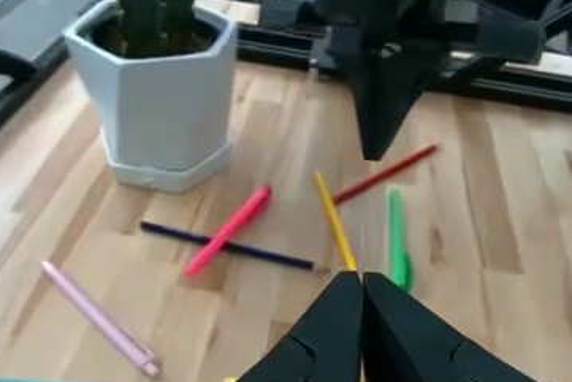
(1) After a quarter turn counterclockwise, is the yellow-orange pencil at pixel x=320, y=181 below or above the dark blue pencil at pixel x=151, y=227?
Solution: above
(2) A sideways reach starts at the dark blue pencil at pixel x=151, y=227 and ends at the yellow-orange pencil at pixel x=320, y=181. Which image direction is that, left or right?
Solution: right
